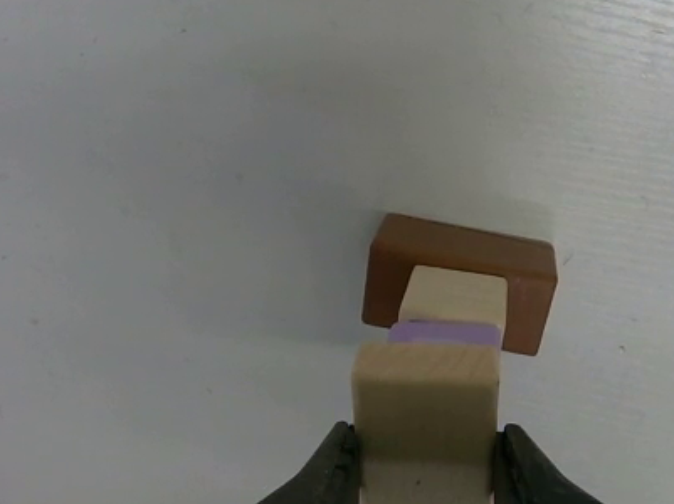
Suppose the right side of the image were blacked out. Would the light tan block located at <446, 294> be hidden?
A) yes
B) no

A

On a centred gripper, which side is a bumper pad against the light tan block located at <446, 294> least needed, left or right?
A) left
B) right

A

